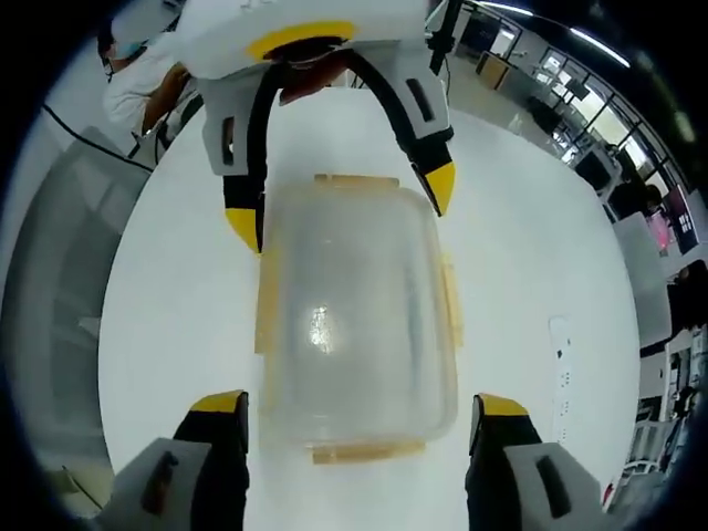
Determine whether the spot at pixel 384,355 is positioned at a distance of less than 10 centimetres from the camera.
nope
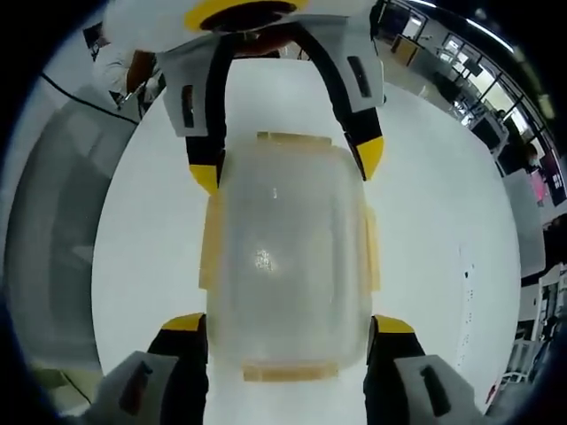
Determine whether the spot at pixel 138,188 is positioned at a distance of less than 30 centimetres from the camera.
yep
